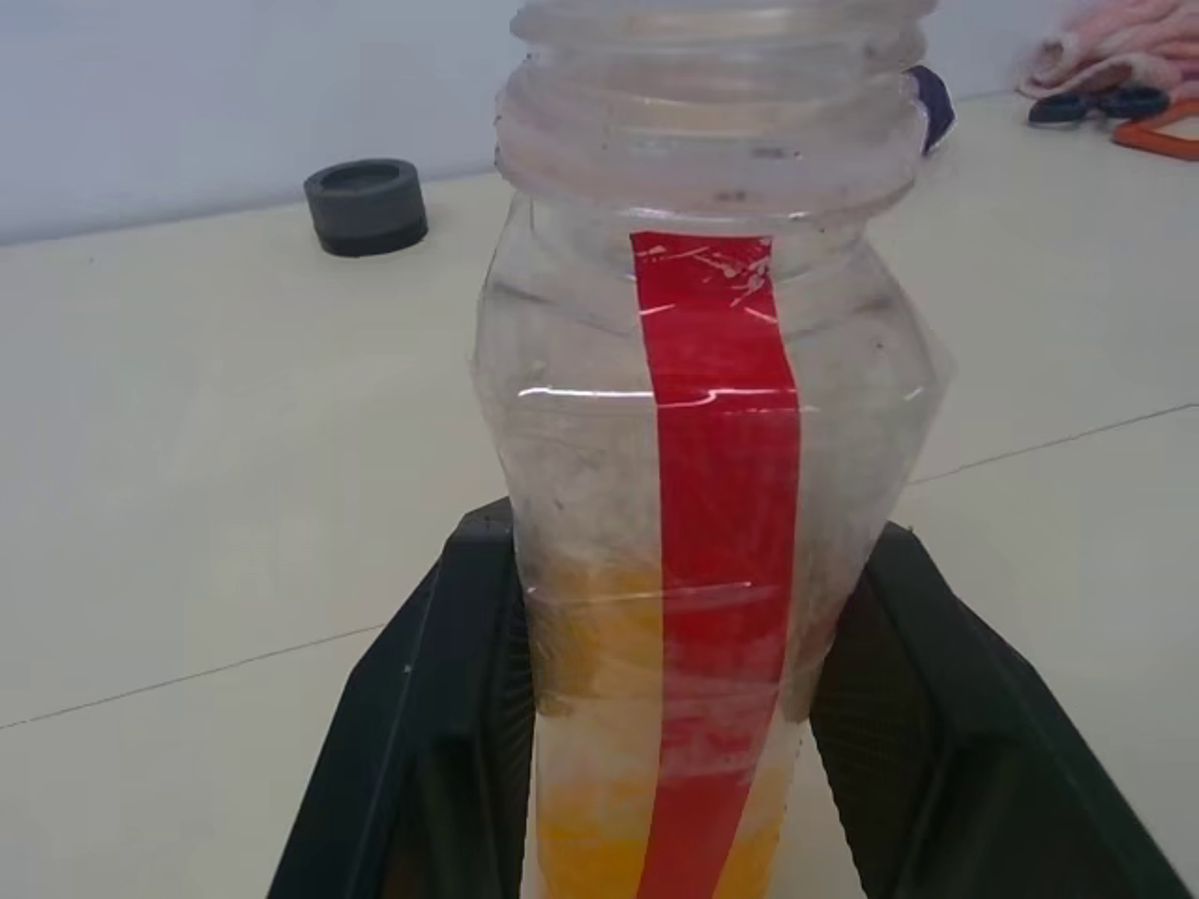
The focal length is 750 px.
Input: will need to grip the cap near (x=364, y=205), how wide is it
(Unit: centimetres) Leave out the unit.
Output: 6.4
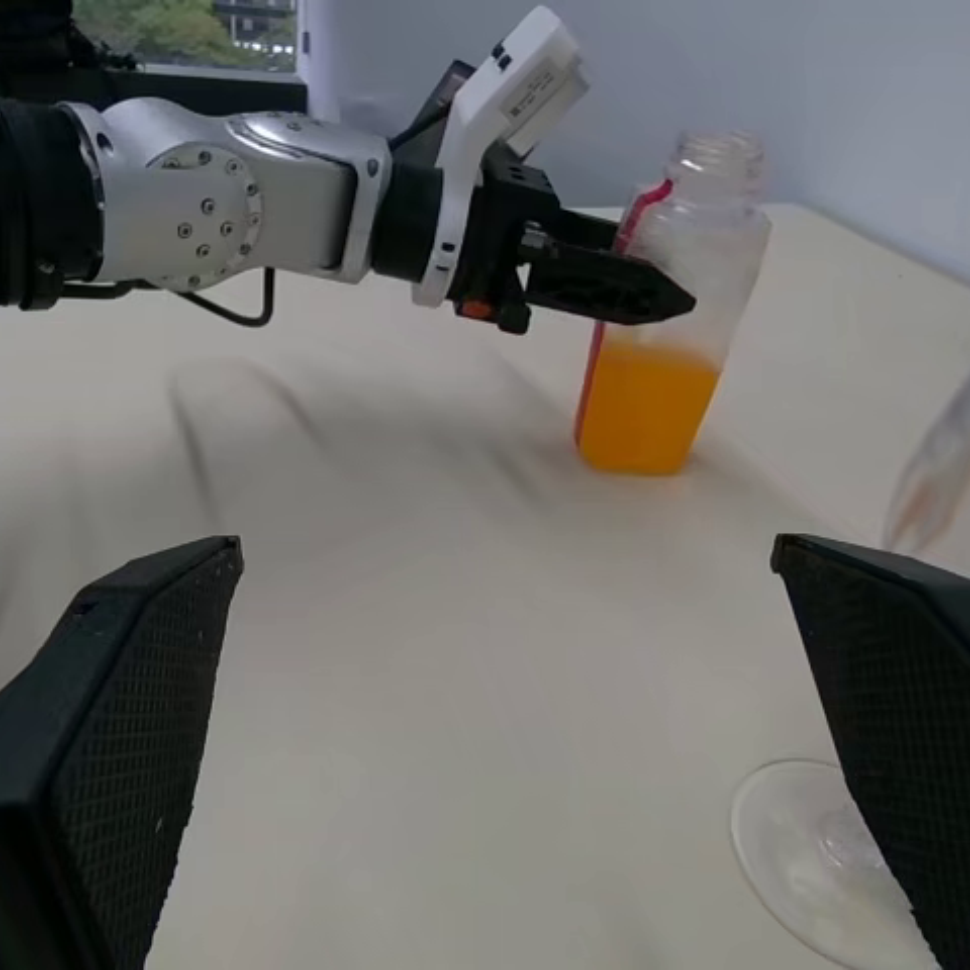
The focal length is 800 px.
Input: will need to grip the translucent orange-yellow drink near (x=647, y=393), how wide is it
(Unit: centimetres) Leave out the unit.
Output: 6.1
